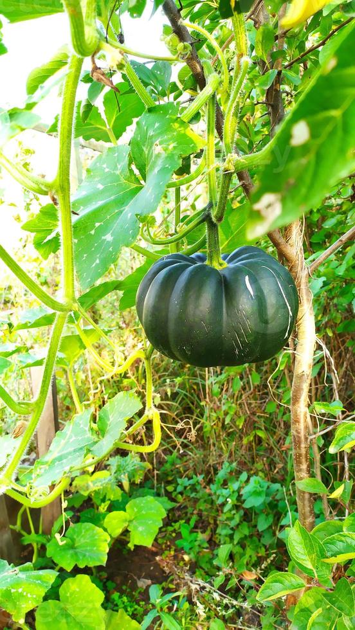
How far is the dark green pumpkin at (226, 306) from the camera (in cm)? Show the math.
Edge pixels: (135, 306), (298, 306)
Actual size ≈ 20.8 cm
Size in the image = 298 − 135 = 163 px
Focal length ≈ 460 px
Depth = focal length × actual size / size in the image = 460 × 20.8 / 163 = 58.7 cm
